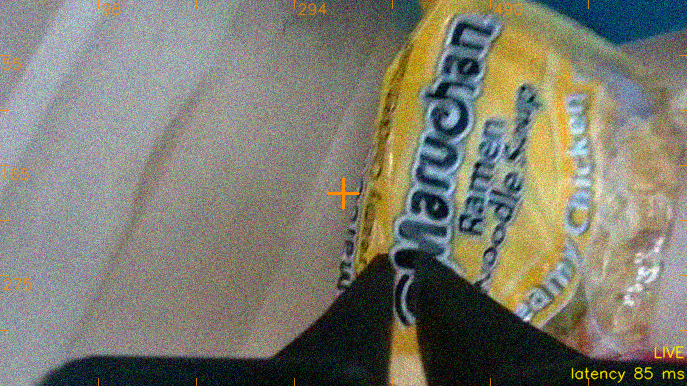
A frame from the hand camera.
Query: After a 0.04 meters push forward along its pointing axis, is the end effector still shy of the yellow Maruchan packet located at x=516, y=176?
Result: no
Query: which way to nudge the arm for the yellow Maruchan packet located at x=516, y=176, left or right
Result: right
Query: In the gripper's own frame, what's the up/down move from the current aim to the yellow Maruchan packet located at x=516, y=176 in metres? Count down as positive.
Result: -0.019
